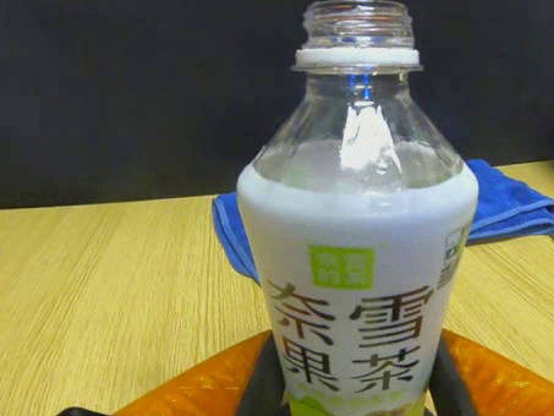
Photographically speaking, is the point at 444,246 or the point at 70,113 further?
the point at 70,113

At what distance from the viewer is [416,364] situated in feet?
0.347

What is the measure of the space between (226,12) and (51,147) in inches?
12.22

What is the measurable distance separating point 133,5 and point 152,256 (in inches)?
12.53

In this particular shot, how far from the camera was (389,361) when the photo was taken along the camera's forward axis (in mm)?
101

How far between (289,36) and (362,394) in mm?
419

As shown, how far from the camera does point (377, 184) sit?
0.082m

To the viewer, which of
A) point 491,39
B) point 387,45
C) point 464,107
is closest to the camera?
point 387,45

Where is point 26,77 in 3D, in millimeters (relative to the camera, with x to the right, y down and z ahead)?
(-344, -178, 414)

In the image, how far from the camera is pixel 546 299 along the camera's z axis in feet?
0.900

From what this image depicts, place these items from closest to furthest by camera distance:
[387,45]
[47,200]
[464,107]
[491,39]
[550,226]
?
[387,45] → [550,226] → [491,39] → [464,107] → [47,200]

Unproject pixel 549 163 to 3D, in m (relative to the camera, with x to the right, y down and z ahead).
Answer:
(0.450, -0.077, 0.533)

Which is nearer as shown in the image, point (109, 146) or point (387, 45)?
point (387, 45)

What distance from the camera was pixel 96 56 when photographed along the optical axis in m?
0.410

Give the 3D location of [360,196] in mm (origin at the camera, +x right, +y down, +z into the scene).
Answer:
(17, -3, 81)

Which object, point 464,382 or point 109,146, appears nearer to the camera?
point 464,382

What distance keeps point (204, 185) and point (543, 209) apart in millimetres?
431

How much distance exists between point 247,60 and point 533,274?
0.405m

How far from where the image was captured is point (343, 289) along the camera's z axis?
0.295ft

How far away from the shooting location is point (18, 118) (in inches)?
17.50

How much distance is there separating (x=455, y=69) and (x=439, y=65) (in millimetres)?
25

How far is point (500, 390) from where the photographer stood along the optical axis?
0.304ft

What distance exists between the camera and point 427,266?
87mm
